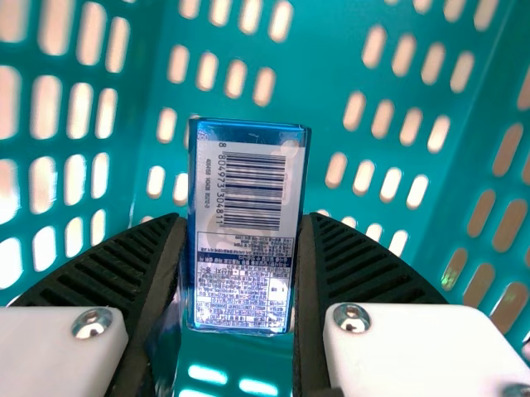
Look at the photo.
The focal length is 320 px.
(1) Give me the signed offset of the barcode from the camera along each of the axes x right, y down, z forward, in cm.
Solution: [-0.3, -0.5, 10.9]
